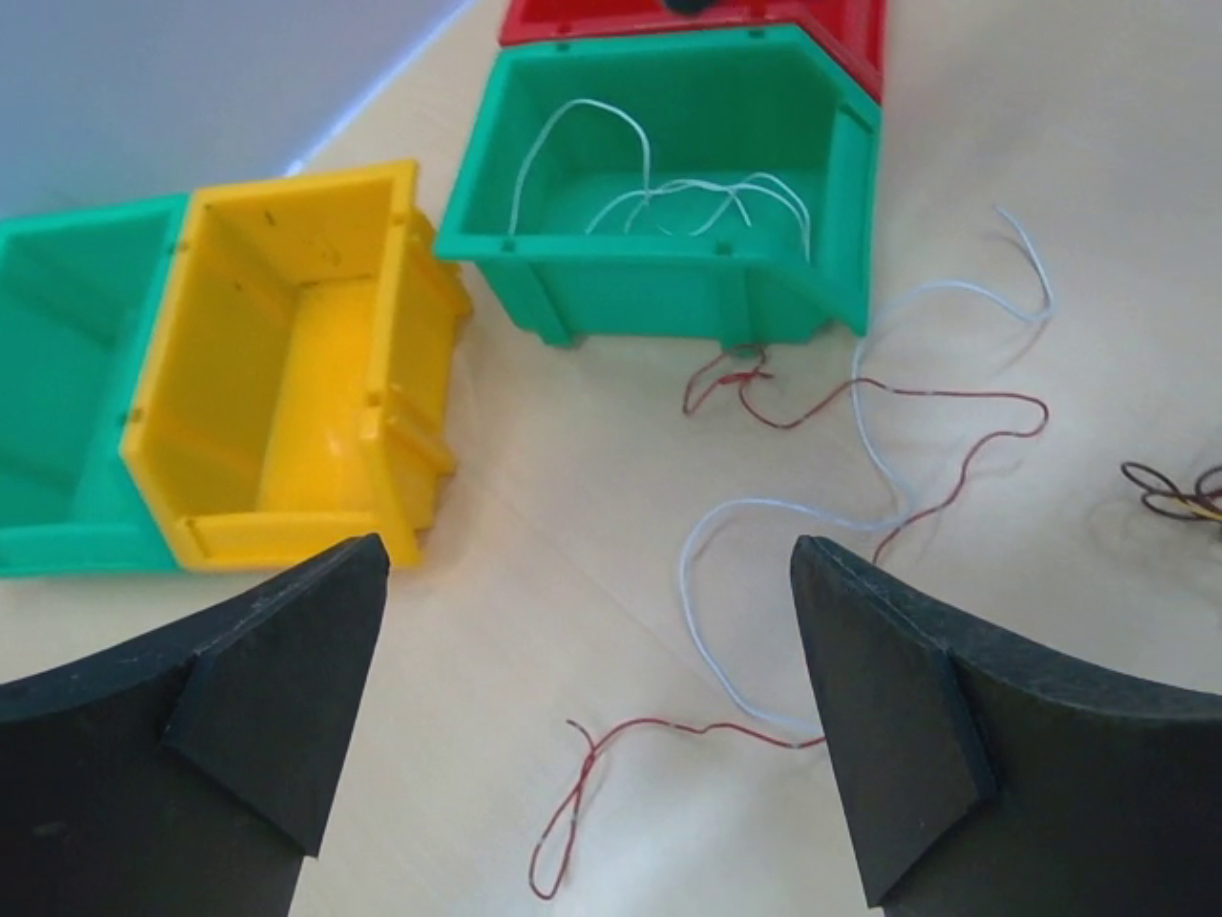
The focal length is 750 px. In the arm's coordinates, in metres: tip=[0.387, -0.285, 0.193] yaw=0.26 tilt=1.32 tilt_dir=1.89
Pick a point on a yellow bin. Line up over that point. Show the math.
Yellow bin: pixel (281, 438)
Spot straight below the gripper: (702, 678)
Error right in the picture ≈ -0.213 m
Error up in the picture ≈ 0.128 m
Picture right, in the arm's axes = (cos(yaw), sin(yaw)) = (cos(0.26), sin(0.26)) = (0.966, 0.257)
Picture up, in the arm's axes = (-sin(yaw), cos(yaw)) = (-0.257, 0.966)
Move = error right × picture right + error up × picture up = -0.213 × (0.966, 0.257) + 0.128 × (-0.257, 0.966) = (-0.239, 0.069) m
Target = tip + move = (0.387, -0.285) + (-0.239, 0.069) = (0.148, -0.216) m
Distance to move = √((-0.239)² + 0.069²) = 0.249 m
Lined up before the move (within 0.02 m)? 0.249 ≥ 0.02, so no
